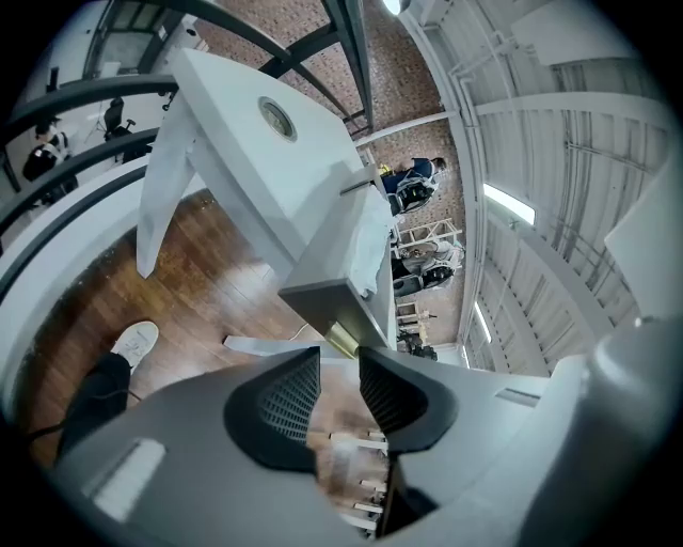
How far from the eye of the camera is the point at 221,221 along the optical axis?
769mm

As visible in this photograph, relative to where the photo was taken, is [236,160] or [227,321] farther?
[227,321]

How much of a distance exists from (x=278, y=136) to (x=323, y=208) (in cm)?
9.6

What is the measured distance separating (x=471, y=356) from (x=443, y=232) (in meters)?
4.775

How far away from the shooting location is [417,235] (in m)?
3.558

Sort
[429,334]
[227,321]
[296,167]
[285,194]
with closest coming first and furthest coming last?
[285,194] → [296,167] → [227,321] → [429,334]

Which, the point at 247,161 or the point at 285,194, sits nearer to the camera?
the point at 247,161

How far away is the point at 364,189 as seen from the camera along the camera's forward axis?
0.213 m

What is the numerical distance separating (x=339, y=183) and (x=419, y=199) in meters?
1.738

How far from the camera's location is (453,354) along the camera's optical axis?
4.925m

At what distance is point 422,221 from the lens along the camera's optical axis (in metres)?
3.392

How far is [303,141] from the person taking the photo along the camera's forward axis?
7.15 inches

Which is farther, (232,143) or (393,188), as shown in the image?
(393,188)

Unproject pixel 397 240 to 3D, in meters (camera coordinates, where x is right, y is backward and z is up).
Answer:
(1.189, -3.257, 0.642)

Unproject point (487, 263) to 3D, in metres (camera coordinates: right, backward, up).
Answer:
(3.771, -3.322, 0.207)

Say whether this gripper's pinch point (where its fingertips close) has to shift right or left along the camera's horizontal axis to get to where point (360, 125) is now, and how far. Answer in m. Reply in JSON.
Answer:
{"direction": "right", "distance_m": 0.338}

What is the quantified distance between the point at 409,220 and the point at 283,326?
11.368ft

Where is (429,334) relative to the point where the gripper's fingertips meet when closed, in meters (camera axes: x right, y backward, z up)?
(3.425, -5.453, -2.416)

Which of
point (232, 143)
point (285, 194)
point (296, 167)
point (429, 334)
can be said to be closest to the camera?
point (232, 143)

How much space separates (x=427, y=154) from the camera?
2492 millimetres

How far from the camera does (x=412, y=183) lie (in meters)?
1.501

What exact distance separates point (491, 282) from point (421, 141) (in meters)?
3.508

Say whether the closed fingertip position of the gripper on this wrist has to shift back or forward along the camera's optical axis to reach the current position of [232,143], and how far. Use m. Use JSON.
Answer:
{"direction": "back", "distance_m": 0.025}

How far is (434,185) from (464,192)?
2.105 metres

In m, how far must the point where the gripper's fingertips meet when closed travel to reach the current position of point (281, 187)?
0.137

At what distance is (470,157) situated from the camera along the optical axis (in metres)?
2.271

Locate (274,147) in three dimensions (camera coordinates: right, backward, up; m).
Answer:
(-0.062, -0.123, 0.116)
